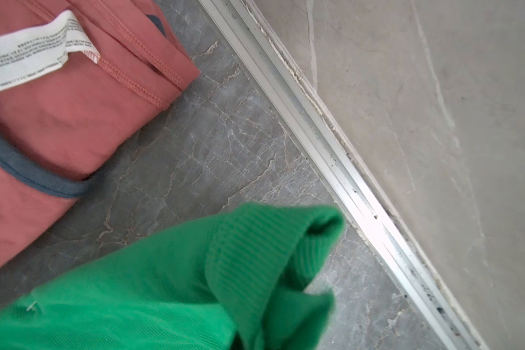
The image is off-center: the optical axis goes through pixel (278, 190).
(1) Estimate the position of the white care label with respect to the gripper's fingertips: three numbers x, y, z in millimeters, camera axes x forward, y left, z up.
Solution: (49, 172, 128)
